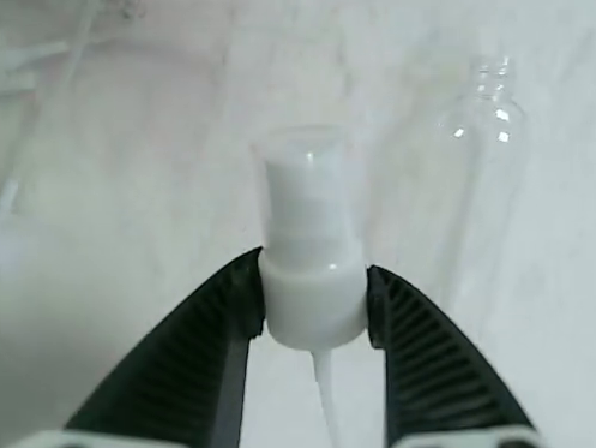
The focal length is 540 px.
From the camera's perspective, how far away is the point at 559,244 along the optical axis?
0.24 meters

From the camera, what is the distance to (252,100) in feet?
0.75

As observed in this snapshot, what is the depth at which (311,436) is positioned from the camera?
24.3 cm

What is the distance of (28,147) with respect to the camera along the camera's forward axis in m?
0.22

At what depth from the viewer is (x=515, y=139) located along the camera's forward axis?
0.24 m

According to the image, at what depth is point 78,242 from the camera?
229 mm

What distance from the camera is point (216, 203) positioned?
0.760ft

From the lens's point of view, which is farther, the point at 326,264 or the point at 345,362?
the point at 345,362

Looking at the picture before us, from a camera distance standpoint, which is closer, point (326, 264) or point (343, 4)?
point (326, 264)

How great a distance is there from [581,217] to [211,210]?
0.551 ft

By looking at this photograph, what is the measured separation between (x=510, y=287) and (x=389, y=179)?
0.08 metres

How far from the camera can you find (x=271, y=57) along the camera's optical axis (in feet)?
0.75

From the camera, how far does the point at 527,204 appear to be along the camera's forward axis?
0.24 metres

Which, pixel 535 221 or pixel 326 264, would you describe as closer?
pixel 326 264

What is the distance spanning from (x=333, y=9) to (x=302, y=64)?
2.7cm

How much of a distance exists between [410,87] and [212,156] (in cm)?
9.0

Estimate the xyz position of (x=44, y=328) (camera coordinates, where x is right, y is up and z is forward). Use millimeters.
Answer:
(-103, -43, 231)

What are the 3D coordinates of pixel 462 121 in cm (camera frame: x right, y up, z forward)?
(7.3, 4.5, 23.5)

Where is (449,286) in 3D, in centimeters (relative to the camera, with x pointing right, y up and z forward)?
(6.9, -2.8, 24.2)

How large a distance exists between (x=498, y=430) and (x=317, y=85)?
0.573ft

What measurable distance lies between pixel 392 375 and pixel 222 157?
15.0cm
